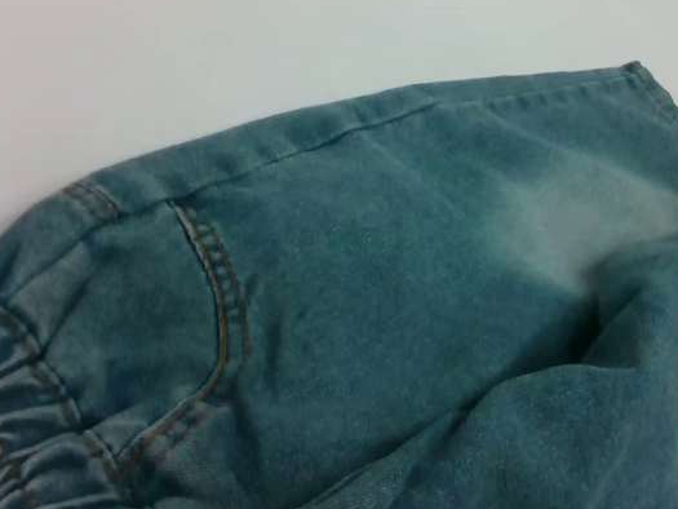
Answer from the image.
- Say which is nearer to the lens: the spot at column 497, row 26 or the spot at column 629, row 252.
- the spot at column 629, row 252
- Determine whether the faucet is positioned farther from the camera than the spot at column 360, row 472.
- faucet not visible
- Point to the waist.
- column 5, row 469
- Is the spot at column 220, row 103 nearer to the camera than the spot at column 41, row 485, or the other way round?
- the spot at column 41, row 485
